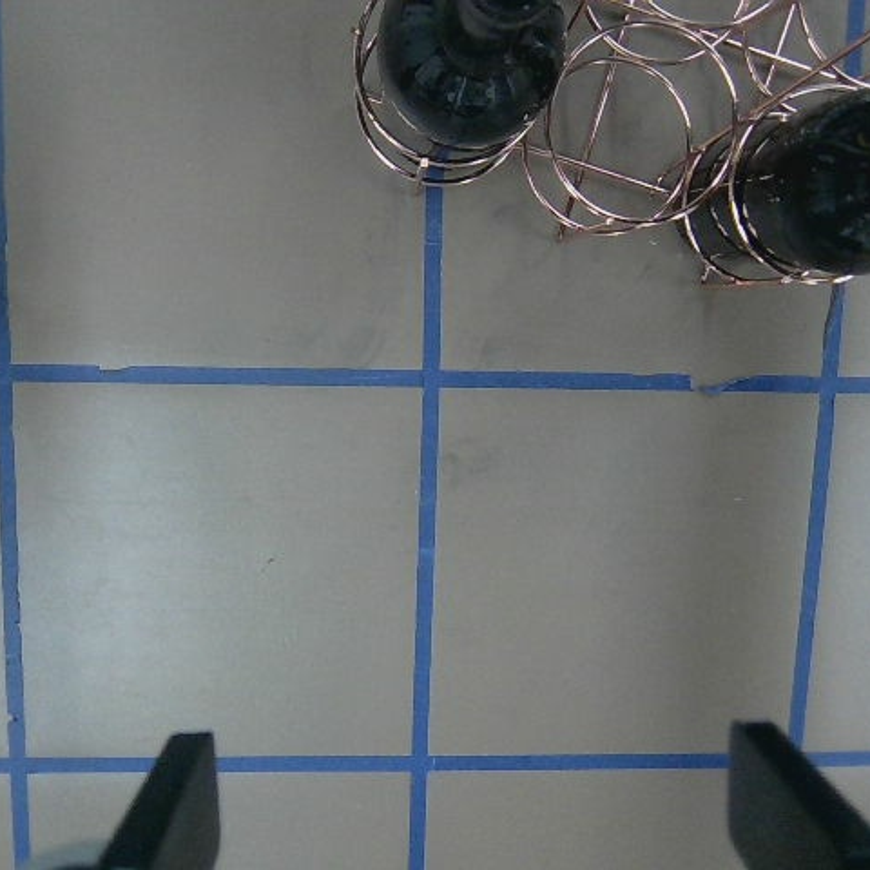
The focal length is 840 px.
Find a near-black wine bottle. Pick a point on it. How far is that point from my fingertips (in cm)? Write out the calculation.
Where the fingertips would meet: pixel (468, 744), depth ≈ 16.0 cm
Near-black wine bottle: pixel (470, 67), depth ≈ 29.2 cm
Ahead = object depth - fingertip depth = 29.2 - 16.0 = 13.2 cm
Right of the fingertips ≈ 1.0 cm
Down from the fingertips ≈ -18.6 cm
Total distance = √(ahead² + right² + down²) = √(13.2² + 1.0² + (-18.6)²) = 22.8 cm
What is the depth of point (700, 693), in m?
0.521
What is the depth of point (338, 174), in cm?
46.7
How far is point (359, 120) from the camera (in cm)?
45.9
